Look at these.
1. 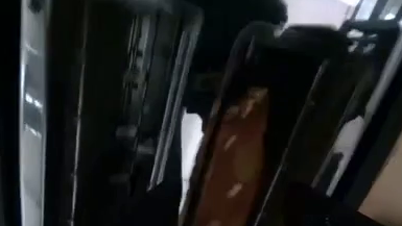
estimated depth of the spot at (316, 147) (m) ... 0.095
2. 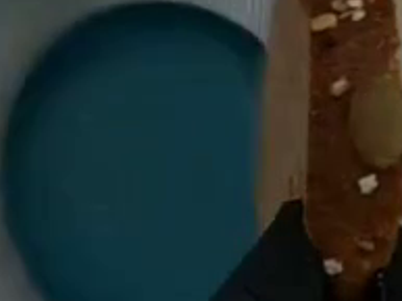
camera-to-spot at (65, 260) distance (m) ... 0.349
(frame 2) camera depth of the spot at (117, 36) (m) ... 0.394
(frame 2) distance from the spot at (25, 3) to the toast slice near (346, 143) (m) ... 0.321
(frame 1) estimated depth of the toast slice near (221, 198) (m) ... 0.101
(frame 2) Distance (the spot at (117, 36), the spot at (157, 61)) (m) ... 0.027
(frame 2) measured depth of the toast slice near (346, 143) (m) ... 0.089
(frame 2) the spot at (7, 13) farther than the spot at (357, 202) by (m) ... 0.284
